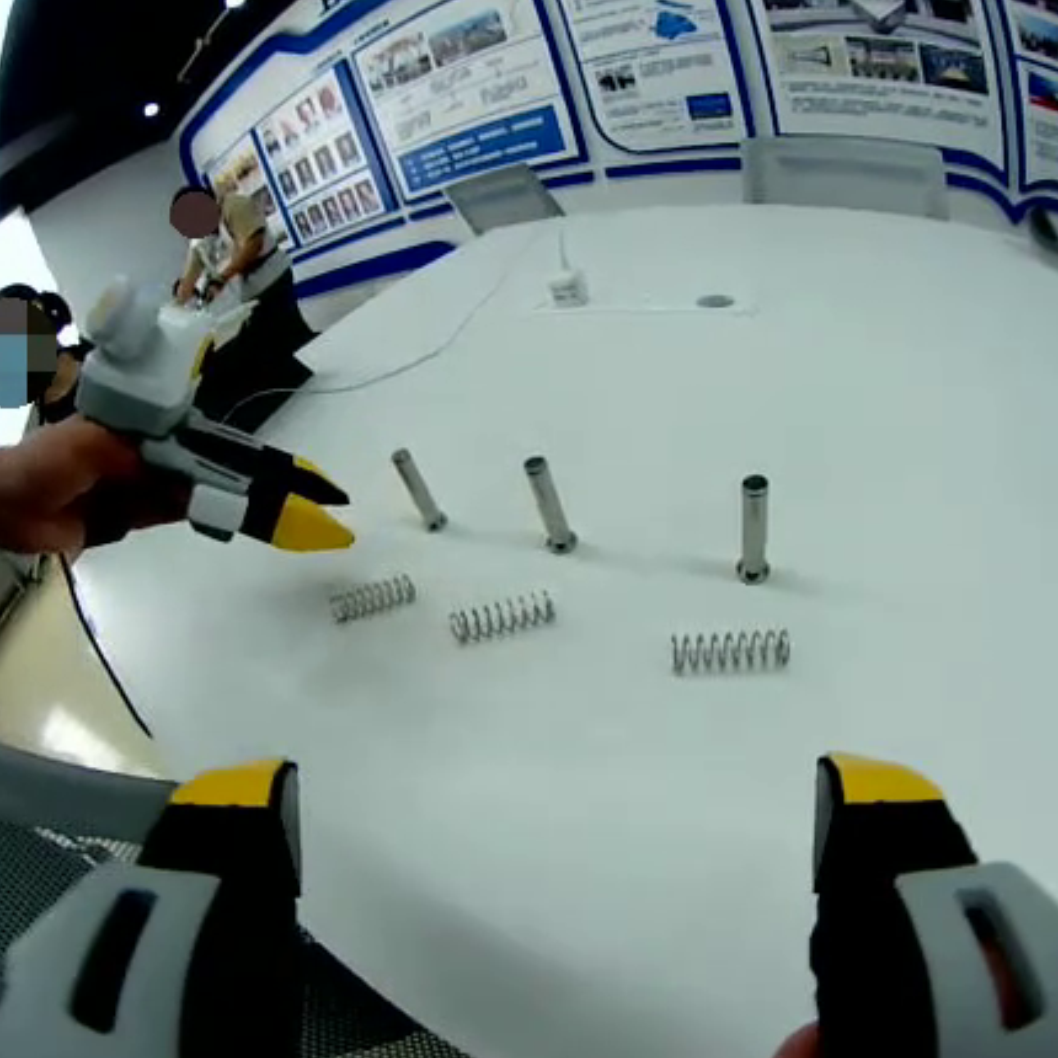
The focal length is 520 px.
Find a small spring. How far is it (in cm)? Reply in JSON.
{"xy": [508, 616], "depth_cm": 25.8}
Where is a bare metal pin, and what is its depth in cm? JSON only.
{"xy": [404, 461], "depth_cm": 29.2}
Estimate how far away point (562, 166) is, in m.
1.976
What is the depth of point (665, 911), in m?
0.142
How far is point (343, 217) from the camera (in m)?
2.668
